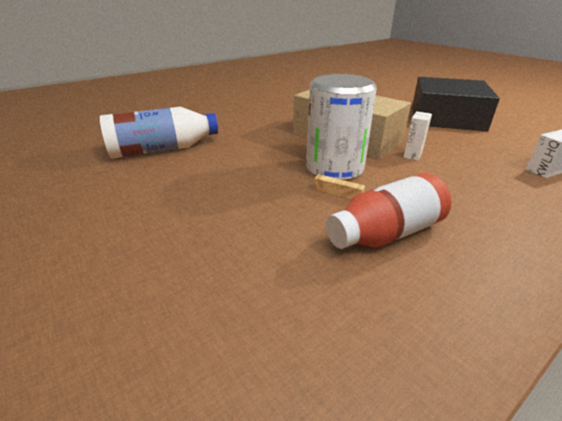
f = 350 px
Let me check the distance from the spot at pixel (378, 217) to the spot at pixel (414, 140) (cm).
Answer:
22 centimeters
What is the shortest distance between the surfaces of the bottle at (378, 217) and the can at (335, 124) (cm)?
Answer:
7 centimeters
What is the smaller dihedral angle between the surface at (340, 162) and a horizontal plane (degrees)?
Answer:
90 deg
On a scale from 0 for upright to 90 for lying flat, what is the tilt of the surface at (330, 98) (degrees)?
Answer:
0 deg
